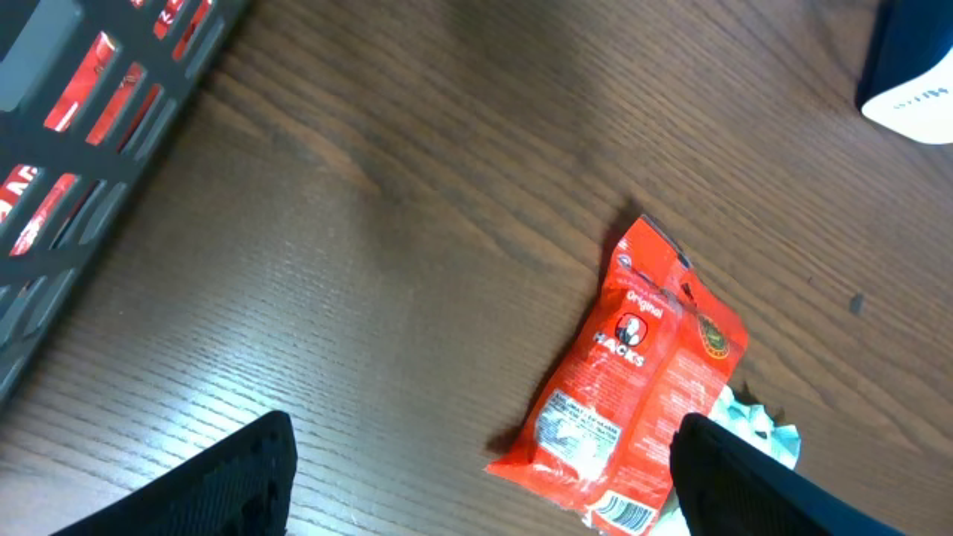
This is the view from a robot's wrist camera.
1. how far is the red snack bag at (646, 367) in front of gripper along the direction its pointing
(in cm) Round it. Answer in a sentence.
The remaining forward travel before the fingers are even with the red snack bag at (646, 367) is 14 centimeters.
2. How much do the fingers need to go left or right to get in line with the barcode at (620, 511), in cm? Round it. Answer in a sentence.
With respect to the gripper tips, the lateral displacement of the barcode at (620, 511) is 8 centimeters to the right.
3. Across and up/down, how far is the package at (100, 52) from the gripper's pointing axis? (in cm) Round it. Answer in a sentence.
It's 9 centimeters to the left and 7 centimeters up in the gripper's frame.
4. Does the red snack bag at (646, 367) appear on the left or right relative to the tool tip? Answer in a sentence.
Relative to the gripper, the red snack bag at (646, 367) is on the right.
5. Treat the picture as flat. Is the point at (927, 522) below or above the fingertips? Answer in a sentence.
The point at (927, 522) appears below the fingertips in the picture.
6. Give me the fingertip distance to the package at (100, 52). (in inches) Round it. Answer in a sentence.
Distance from the claw tips to the package at (100, 52) is estimated at 5 inches.
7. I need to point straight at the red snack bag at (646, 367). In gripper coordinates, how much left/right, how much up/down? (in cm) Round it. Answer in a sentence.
The gripper should go 9 centimeters to the right and 9 centimeters down.
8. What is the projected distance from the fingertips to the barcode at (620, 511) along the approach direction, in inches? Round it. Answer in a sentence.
The forward offset of the barcode at (620, 511) from the gripper's fingertips along the gripper's axis is 4 inches.
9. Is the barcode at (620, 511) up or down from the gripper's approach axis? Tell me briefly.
Shift down.
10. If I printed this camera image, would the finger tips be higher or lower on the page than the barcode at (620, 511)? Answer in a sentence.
The finger tips are higher in the camera image.
